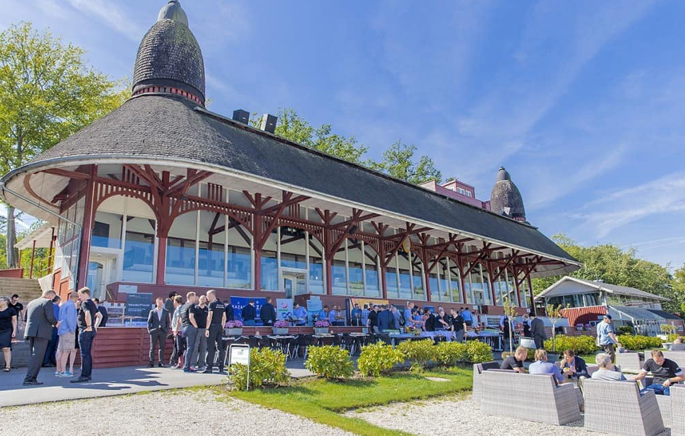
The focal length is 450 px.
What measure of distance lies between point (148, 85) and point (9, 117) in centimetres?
1123

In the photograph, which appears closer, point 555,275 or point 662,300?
point 555,275

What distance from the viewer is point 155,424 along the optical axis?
5.03 metres

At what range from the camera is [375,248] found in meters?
20.5

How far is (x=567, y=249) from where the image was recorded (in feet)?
175

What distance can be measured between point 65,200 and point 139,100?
4.36 meters

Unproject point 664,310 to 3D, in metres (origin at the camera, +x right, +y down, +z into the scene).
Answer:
(33.29, 9.55, 46.96)

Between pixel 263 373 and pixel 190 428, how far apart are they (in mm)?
2288

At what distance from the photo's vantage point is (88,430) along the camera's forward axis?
4743 mm

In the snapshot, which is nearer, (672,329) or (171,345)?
(171,345)

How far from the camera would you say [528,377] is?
640 centimetres

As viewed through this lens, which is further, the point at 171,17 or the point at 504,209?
the point at 504,209

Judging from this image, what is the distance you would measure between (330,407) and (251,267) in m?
9.82

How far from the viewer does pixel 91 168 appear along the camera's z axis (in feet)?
42.2

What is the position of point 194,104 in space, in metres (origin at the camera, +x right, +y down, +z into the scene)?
(-5.12, -3.94, 15.82)

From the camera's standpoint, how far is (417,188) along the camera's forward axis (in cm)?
2290

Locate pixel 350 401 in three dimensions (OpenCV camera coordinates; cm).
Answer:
(11, 274, 677)

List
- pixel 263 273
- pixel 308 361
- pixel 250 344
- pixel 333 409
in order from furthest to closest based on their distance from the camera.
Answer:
pixel 263 273, pixel 250 344, pixel 308 361, pixel 333 409

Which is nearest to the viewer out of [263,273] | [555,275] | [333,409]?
[333,409]

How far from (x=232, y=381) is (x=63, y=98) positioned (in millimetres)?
23631

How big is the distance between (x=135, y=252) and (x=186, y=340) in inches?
209

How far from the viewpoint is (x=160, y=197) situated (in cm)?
1369

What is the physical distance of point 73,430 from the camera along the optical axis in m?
4.70
